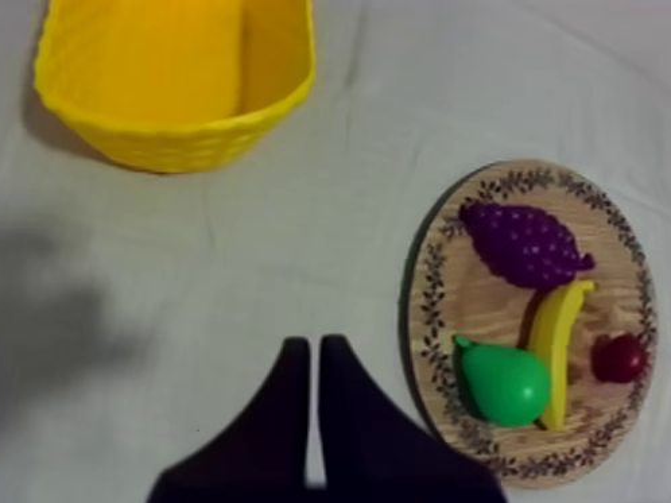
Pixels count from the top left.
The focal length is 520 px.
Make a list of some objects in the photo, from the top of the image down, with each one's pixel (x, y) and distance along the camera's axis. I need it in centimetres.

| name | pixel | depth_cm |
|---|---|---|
| yellow plastic basket | [155, 85] | 42.7 |
| purple toy grapes | [528, 247] | 43.1 |
| round wooden plate | [448, 291] | 44.8 |
| yellow toy banana | [554, 320] | 43.7 |
| red toy apple | [624, 358] | 44.3 |
| green toy pear | [509, 386] | 39.3 |

